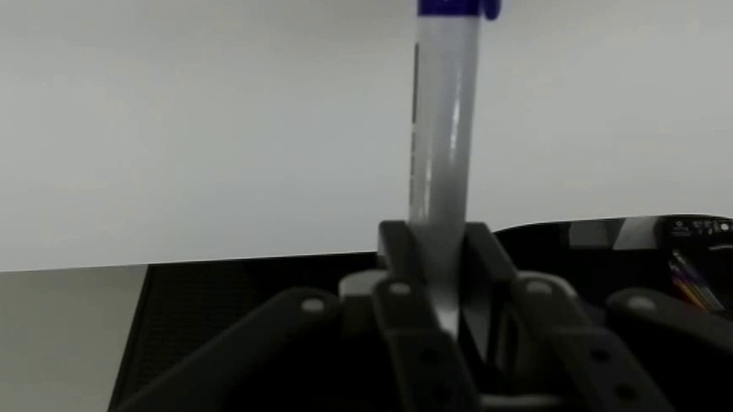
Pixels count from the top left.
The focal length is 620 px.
(1) Between the point at (138, 327) and the point at (3, 314), how much farther out is the latter?
Solution: ~0.127 metres
(2) Between the point at (437, 281) and the point at (109, 33), how much farther out is the latter?
Solution: ~0.193 metres
(3) Between the point at (442, 115) and the point at (81, 294), how much farther out is the latter?
Solution: ~0.818 metres
(4) Between the point at (282, 328) and the pen at (444, 112), how much farther out is the latter?
Solution: ~0.037 metres
(5) I need the actual distance from the pen at (444, 112) to the point at (442, 115), not the on-screen one.
Solution: ~0.001 metres
(6) I'm wondering how far the point at (109, 33) is from the point at (437, 281).
Solution: ~0.285 metres
